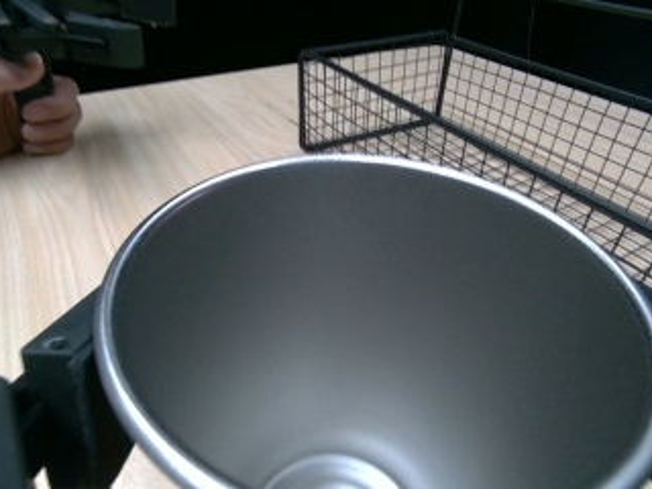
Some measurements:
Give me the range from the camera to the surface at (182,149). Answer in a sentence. The distance from the camera to the surface at (182,149) is 36.0 cm.
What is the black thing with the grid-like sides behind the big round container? A wire basket
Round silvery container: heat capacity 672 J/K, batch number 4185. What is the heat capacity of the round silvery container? 672 J/K
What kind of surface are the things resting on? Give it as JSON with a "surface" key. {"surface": "light wood-grain tabletop"}
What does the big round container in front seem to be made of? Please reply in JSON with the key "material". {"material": "metal"}
